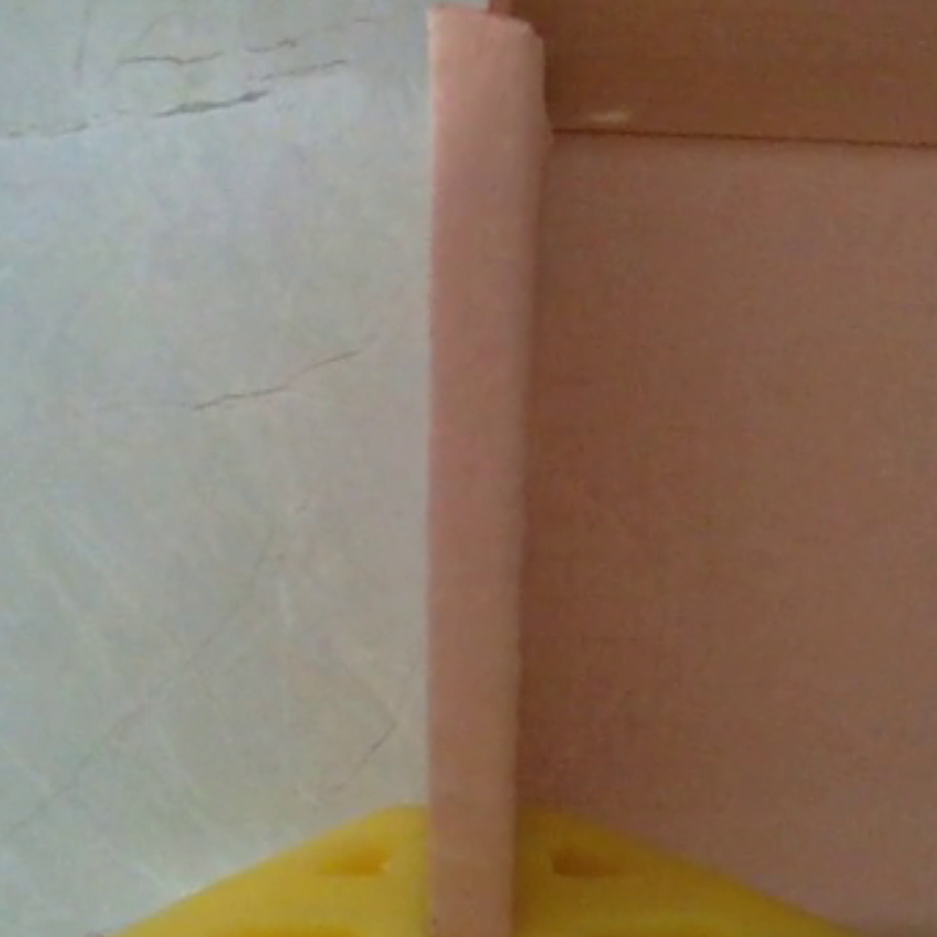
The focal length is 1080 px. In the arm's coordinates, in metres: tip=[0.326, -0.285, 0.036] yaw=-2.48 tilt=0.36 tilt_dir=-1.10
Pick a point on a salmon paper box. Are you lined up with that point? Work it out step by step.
Salmon paper box: pixel (894, 456)
Going straight down, the gripper lands at: (459, 799)
Offset right in the image ≈ 0.042 m
Offset up in the image ≈ 0.034 m
Image right, in the arm's axes = (cos(yaw), sin(yaw)) = (cos(-2.48), sin(-2.48)) = (-0.789, -0.614)
Image up, in the arm's axes = (-sin(yaw), cos(yaw)) = (0.614, -0.789)
Move = offset right × image right + offset up × image up = 0.042 × (-0.789, -0.614) + 0.034 × (0.614, -0.789) = (-0.012, -0.053) m
Target = tip + move = (0.326, -0.285) + (-0.012, -0.053) = (0.314, -0.338) m
Distance to move = √((-0.012)² + (-0.053)²) = 0.054 m
Lined up (within 0.02 m)? 0.054 ≥ 0.02, so no
